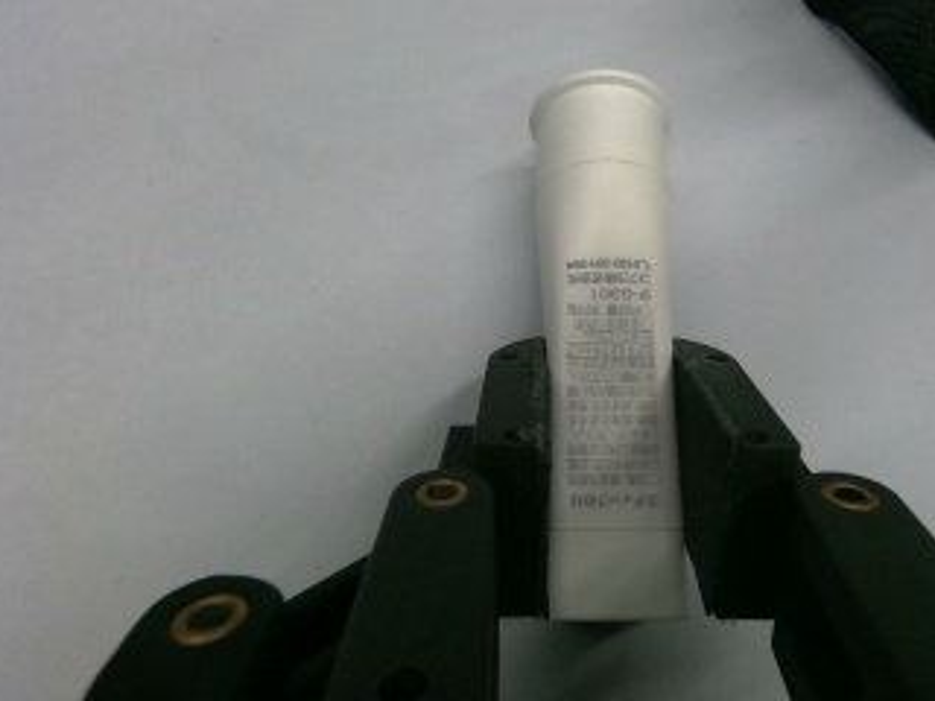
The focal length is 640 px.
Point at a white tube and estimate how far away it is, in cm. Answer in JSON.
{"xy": [597, 115], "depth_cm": 9.7}
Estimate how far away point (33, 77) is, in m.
0.145
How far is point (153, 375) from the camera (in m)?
0.119
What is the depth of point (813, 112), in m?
0.142
